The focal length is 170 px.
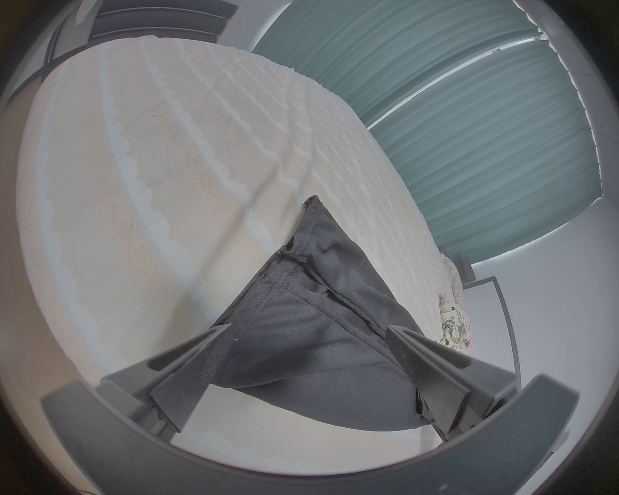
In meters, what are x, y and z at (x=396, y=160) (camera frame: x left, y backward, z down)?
(-0.817, -1.346, -0.814)

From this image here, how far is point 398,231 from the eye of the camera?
47.0cm

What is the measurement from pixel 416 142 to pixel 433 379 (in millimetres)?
1754

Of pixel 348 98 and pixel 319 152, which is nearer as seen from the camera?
pixel 319 152

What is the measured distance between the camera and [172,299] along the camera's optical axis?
3.42 inches

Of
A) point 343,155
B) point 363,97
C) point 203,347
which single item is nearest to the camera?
point 203,347

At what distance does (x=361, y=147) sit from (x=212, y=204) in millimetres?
640

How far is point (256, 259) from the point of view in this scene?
142 millimetres

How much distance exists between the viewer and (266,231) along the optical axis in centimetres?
15.9

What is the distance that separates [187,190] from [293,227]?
110 millimetres

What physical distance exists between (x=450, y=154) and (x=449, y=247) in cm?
104.2

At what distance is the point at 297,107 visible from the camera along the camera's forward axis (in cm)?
32.7

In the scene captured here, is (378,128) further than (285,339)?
Yes

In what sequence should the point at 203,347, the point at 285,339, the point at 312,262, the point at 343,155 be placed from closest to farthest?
1. the point at 203,347
2. the point at 285,339
3. the point at 312,262
4. the point at 343,155

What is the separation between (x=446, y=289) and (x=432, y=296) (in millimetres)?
508

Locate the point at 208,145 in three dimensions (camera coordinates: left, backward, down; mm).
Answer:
(105, -141, -106)

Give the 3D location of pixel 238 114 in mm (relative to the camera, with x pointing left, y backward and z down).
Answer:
(100, -189, -190)

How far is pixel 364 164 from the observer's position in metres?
0.489

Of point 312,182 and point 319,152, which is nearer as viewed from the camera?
point 312,182

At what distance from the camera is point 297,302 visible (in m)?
0.148

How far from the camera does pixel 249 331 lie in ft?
0.374

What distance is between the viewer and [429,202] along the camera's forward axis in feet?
4.699

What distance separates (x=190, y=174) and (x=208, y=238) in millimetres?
63
